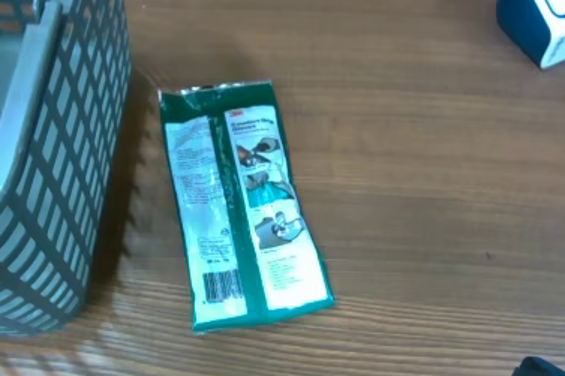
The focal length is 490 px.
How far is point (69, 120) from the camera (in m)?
0.333
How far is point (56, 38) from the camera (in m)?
0.256
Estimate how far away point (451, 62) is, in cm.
63.2
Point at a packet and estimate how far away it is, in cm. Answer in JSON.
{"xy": [254, 262], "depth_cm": 48.3}
